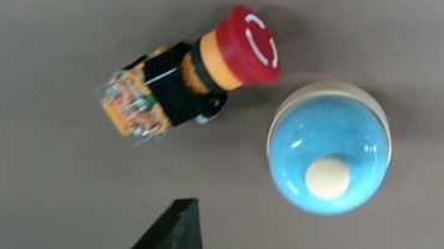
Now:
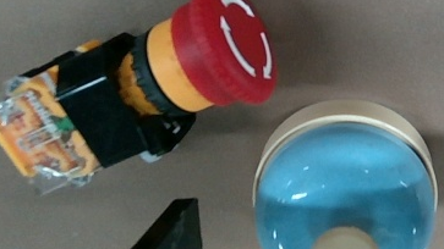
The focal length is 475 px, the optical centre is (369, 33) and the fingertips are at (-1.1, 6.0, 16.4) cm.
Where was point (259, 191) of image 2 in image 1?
[272, 141]
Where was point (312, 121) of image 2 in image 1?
[306, 95]
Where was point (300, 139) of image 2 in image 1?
[299, 107]
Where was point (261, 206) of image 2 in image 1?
[272, 151]
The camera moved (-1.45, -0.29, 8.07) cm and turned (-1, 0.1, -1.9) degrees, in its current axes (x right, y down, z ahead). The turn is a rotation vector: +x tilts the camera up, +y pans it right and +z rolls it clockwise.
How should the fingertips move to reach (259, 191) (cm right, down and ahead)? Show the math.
Match in image 1: (272, 141)
Lens distortion: small
Corrected for the turn = (272, 141) rotated by (1, -0.1, 1.9) degrees = (268, 129)
Shift in y = 129 − 191 = -62 px
Pixels from centre = 129 − 33 = 96 px
Depth = (focal length × move down − pixels from centre × move ahead) ÷ shift = (475 × (-0.29) − 96 × 8.07) ÷ (-62) = (-137.75 − 774.72) ÷ (-62) = -912.47 ÷ (-62) = 14.7 cm
Right of the camera = (x − centre x) × depth ÷ focal length = (259 − 369) × 14.7 ÷ 475 = -3.4 cm
Down from the camera = (y − centre y) × depth ÷ focal length = (191 − 33) × 14.7 ÷ 475 = 4.9 cm
From the fingertips = (right, down, depth) − fingertips = (-3.4, 4.9, 14.7) − (-1.1, 6.0, 16.4) = (-2.3, -1.1, -1.7) cm
Would the fingertips close on that exact spot? maybe
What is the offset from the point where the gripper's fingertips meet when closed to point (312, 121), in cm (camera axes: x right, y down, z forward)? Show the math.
Match in image 1: (306, 95)
Lens distortion: small
Corrected for the turn = (306, 95) rotated by (1, -0.1, 1.9) degrees = (303, 84)
Shift in y = 84 − 121 = -37 px
Pixels from centre = 84 − 33 = 51 px
Depth = (focal length × move down − pixels from centre × move ahead) ÷ shift = (475 × (-0.29) − 51 × 8.07) ÷ (-37) = (-137.75 − 411.57) ÷ (-37) = -549.32 ÷ (-37) = 14.8 cm
Right of the camera = (x − centre x) × depth ÷ focal length = (312 − 369) × 14.8 ÷ 475 = -1.8 cm
Down from the camera = (y − centre y) × depth ÷ focal length = (121 − 33) × 14.8 ÷ 475 = 2.7 cm
From the fingertips = (right, down, depth) − fingertips = (-1.8, 2.7, 14.8) − (-1.1, 6.0, 16.4) = (-0.7, -3.3, -1.6) cm
Would the fingertips close on that exact spot? no
